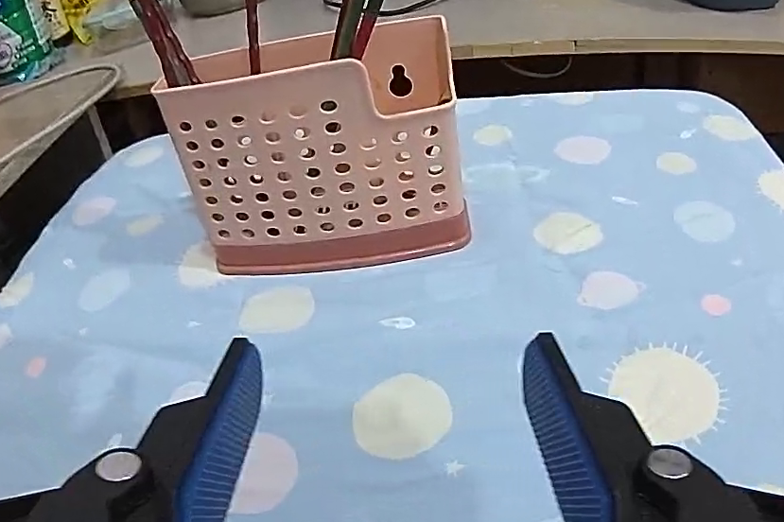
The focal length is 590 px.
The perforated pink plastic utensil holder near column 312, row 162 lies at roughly 35.9 centimetres from the camera.
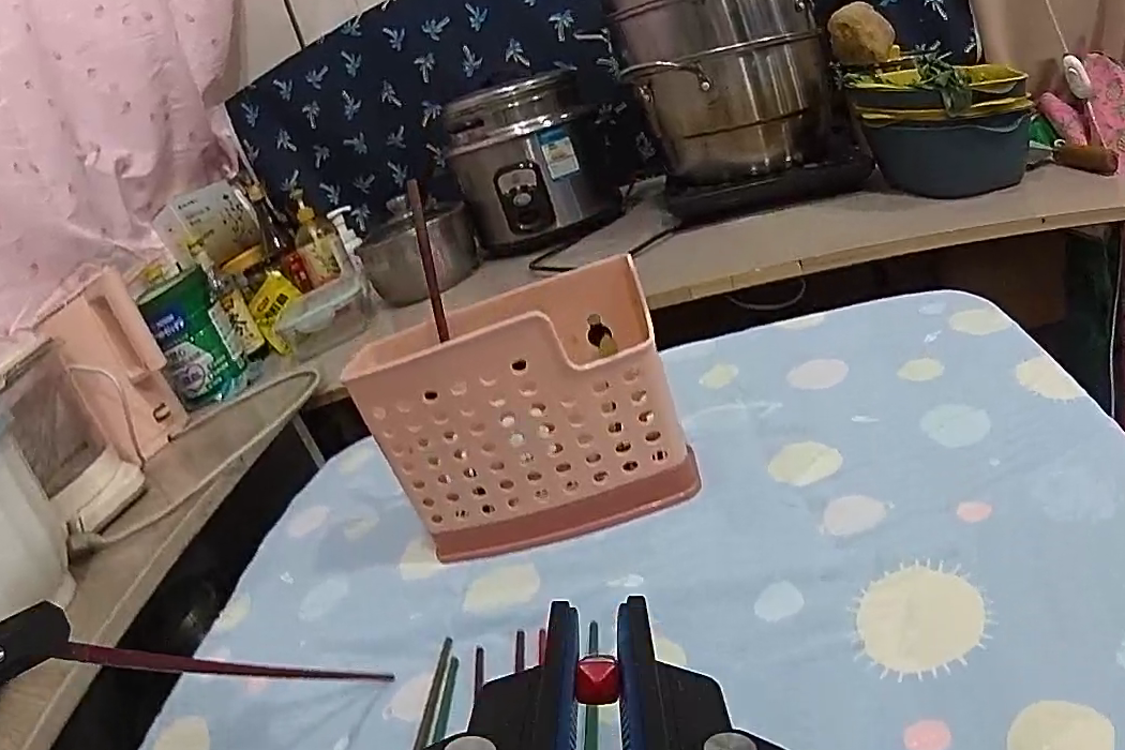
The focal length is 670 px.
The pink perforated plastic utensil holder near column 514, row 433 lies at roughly 38.9 centimetres from the camera.
